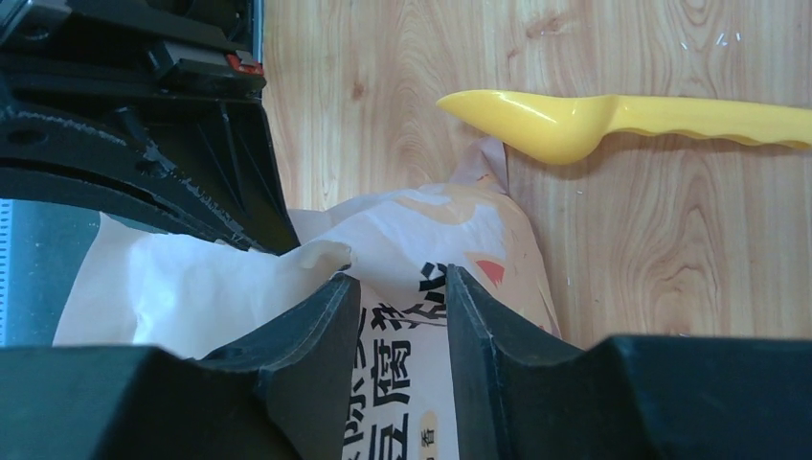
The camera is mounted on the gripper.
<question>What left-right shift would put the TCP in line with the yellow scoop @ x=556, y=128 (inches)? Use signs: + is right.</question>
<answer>+4.2</answer>
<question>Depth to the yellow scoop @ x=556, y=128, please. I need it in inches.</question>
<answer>10.4</answer>
